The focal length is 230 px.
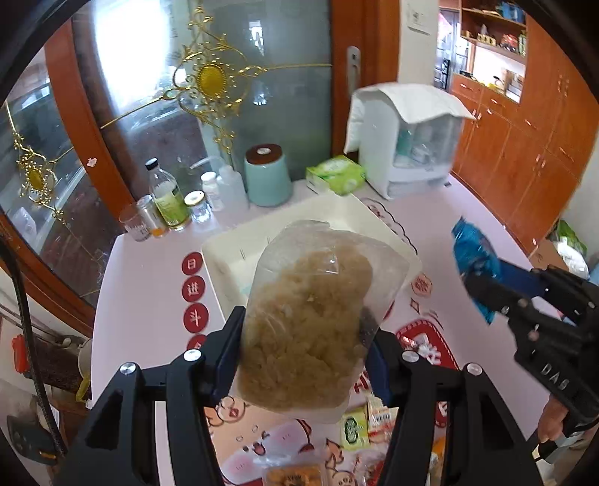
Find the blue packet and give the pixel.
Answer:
[473, 258]

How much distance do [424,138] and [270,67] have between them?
40.2 centimetres

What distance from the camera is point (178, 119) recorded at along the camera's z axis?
0.420 metres

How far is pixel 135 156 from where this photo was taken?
43.7 cm

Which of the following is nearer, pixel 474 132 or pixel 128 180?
pixel 128 180

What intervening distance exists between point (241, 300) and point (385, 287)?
1.159 ft

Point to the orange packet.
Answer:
[292,476]

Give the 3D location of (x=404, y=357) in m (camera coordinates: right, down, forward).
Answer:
(0.043, 0.041, 0.078)

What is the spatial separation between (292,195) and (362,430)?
1.777ft

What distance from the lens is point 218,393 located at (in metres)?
0.066

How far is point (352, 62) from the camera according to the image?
41.6cm

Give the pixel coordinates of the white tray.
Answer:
[224, 258]

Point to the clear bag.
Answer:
(307, 317)

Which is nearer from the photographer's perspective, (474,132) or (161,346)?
(161,346)

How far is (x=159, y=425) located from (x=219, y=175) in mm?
529

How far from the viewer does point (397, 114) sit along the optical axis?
365 mm

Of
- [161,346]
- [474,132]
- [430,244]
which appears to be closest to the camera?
[161,346]

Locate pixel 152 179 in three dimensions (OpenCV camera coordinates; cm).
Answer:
(-32.9, -16.8, 42.8)

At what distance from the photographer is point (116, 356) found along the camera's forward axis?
13.14 inches

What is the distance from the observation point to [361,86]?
18.65 inches

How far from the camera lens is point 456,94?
1301 mm
